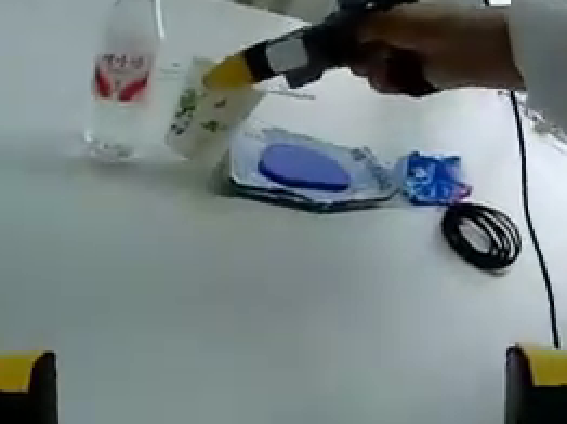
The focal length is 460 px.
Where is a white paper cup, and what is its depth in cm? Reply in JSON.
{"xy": [208, 117], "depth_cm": 37.8}
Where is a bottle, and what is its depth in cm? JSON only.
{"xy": [122, 85], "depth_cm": 35.5}
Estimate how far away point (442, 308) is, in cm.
37.7
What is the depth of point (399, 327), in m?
0.338
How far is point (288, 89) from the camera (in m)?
0.726
